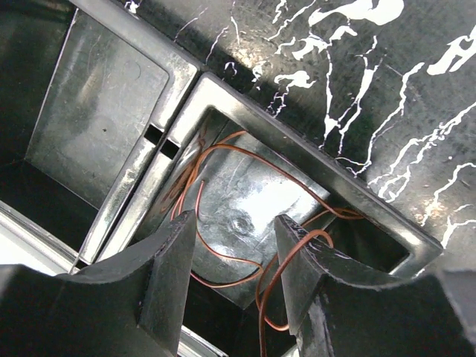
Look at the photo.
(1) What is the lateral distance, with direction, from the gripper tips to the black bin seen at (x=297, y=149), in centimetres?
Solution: Roughly 2.5 centimetres right.
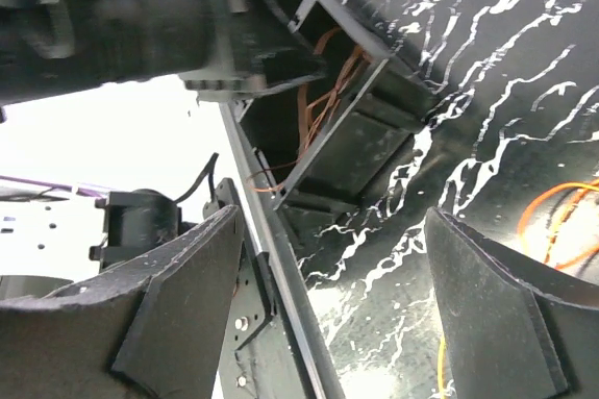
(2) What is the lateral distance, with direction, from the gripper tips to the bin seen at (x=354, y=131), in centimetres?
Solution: Roughly 1.4 centimetres right.
